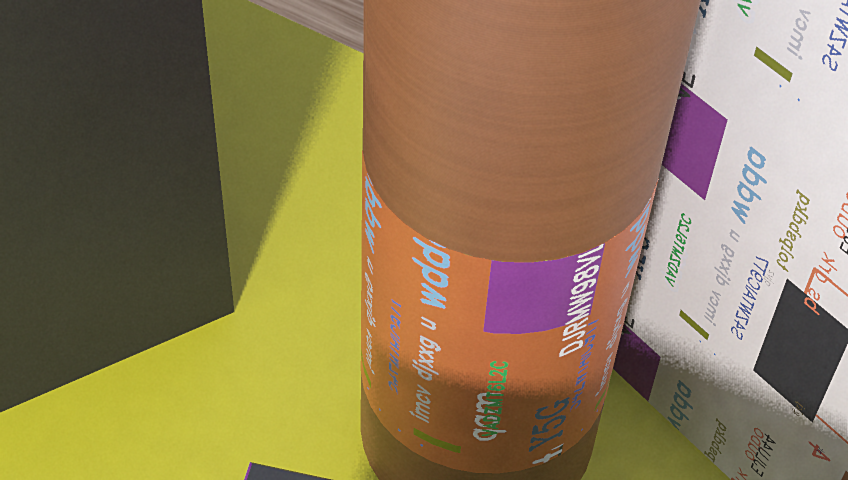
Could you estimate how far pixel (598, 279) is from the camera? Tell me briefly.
Somewhere near 43.2 centimetres.
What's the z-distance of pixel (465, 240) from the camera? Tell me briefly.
It's about 41.0 centimetres away.
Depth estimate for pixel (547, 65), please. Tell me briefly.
The camera is 35.5 centimetres from pixel (547, 65).
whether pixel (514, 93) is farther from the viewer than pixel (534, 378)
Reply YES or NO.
NO
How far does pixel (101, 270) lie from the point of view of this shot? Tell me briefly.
Pixel (101, 270) sits about 53.0 centimetres away.
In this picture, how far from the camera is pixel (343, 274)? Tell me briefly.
It's 60.4 centimetres away.
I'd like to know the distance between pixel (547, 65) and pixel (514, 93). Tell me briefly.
They're about 1.2 centimetres apart.
